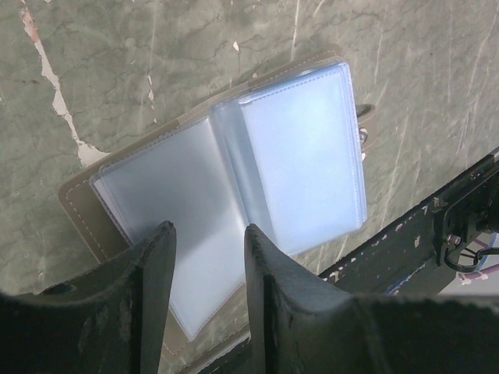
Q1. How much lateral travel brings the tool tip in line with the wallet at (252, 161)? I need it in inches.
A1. 0.8 in right

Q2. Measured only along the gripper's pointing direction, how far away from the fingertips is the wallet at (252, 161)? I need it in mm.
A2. Around 37 mm

